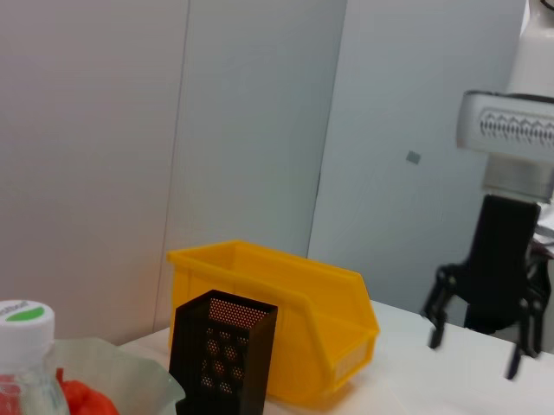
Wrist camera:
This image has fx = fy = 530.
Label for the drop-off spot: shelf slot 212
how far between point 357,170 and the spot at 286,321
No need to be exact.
58 cm
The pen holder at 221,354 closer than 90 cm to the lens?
yep
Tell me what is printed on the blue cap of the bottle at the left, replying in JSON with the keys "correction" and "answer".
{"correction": "The cap is white, not blue.", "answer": "a green mark"}
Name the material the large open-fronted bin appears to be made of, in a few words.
Molded plastic
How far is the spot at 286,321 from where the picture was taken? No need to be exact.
52 cm
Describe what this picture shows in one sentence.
A yellow storage bin, a black mesh holder, a pale bowl with something red in it and a capped bottle are on a white surface, with a robot arm and gripper at the right and pale panels behind.
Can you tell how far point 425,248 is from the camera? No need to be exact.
112 cm
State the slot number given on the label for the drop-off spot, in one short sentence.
The drop-off spot is shelf slot 212.
